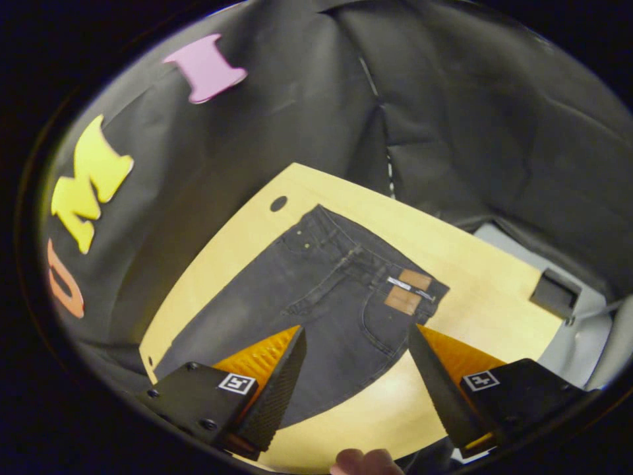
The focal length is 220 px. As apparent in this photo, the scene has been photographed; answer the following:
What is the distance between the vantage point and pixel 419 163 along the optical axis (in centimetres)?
79.8

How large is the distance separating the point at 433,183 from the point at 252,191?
2.558ft

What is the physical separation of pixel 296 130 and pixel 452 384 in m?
0.69

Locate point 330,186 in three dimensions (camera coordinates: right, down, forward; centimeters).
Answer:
(3.0, -13.1, 46.9)

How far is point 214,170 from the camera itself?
50.5 cm

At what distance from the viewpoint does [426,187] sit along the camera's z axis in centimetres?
88.5

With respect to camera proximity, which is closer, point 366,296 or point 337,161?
point 366,296

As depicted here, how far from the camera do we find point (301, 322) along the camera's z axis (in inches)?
11.09

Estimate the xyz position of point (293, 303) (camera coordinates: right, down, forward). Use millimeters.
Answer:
(-37, 112, 308)

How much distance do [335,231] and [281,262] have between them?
11.6cm

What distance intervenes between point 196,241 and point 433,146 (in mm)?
949

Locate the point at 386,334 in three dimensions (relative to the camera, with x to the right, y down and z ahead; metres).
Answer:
(0.079, 0.131, 0.219)

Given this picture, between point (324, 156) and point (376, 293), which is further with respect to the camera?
point (324, 156)

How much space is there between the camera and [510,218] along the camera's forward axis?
0.72m

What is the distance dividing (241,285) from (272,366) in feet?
1.09

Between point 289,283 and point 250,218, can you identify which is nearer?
point 289,283

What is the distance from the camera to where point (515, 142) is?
41.3 cm

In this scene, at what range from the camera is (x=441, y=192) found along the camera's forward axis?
2.869 ft

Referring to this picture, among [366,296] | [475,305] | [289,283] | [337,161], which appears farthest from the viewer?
[337,161]

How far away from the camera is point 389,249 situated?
11.36 inches

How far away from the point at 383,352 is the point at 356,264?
0.455ft

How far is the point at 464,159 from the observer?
665mm

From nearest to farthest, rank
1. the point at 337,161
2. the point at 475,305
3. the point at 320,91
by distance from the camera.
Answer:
1. the point at 475,305
2. the point at 320,91
3. the point at 337,161
